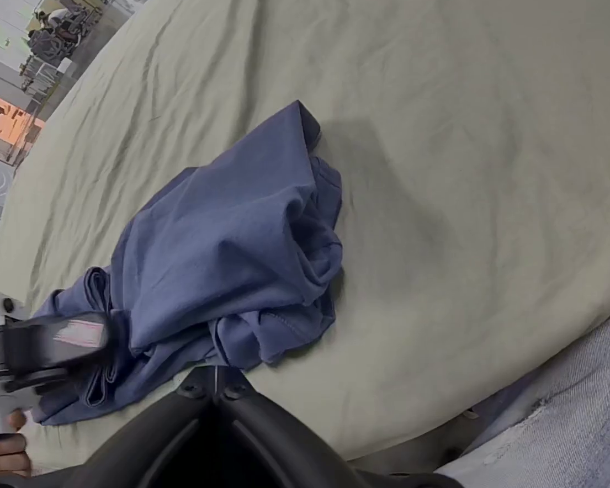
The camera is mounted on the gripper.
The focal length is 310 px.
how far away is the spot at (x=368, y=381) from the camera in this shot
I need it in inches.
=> 5.9 inches
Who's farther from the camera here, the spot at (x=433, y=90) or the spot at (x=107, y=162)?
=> the spot at (x=107, y=162)
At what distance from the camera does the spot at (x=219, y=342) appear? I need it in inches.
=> 6.3 inches
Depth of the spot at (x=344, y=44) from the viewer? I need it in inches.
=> 9.3 inches
